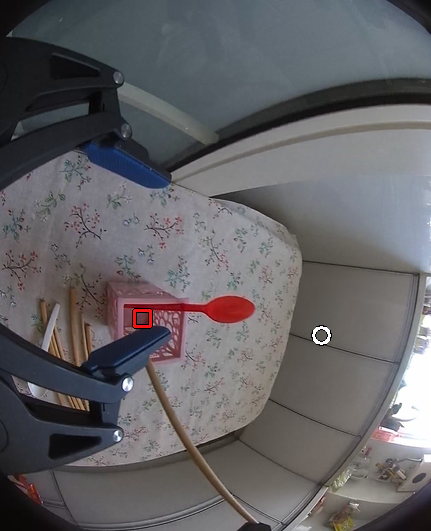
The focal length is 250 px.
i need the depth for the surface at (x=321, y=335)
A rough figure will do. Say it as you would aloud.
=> eighty-three centimetres
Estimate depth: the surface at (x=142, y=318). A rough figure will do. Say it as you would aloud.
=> twenty-seven centimetres
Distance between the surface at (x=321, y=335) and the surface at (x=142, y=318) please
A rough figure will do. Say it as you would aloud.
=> eighty-six centimetres
